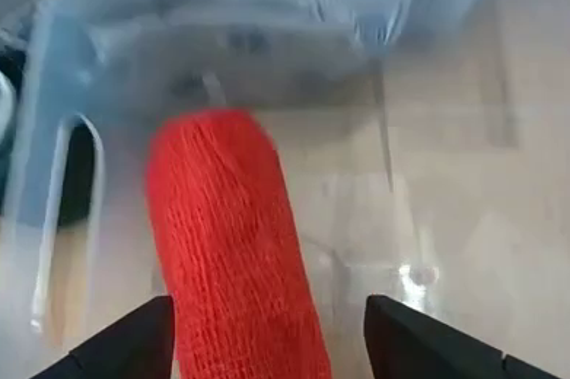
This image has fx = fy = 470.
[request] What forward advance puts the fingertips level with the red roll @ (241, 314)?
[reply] Still 0.2 in.
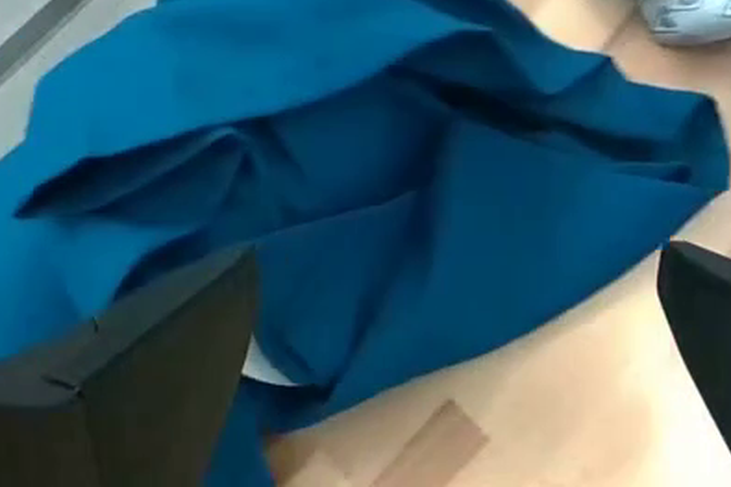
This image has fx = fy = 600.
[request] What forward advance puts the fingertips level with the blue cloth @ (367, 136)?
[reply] Still 4.8 in.
